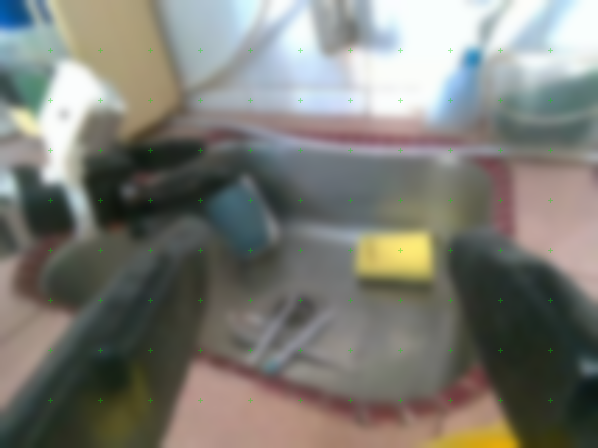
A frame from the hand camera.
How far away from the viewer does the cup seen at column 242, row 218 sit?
~46.4 centimetres.
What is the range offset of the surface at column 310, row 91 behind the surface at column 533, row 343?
~48.2 centimetres.
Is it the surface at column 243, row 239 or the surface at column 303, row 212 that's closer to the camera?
The surface at column 243, row 239.
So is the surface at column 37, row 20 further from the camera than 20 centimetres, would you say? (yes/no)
Yes.
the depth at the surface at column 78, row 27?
~43.5 centimetres.
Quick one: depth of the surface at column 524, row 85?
~34.3 centimetres.
